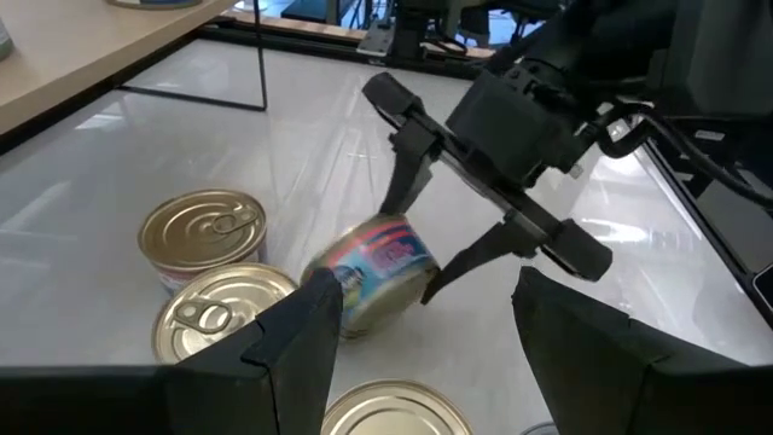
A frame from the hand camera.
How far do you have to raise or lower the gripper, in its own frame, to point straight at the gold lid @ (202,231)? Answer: In the gripper's frame, the vertical correction needed to align with the gold lid @ (202,231) is 4.8 centimetres down.
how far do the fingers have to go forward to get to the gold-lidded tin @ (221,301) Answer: 10.9 centimetres more.
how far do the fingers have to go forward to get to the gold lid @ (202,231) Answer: 16.6 centimetres more.
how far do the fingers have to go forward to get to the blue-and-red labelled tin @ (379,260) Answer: 11.3 centimetres more.
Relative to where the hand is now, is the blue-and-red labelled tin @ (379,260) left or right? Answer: Easy: left.
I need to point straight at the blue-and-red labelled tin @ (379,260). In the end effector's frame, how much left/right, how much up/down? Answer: The gripper should go 1.7 centimetres left and 4.5 centimetres down.
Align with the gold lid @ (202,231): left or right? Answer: From what I can see, left.
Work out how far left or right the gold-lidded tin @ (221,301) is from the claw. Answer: Should be 11.3 centimetres left.
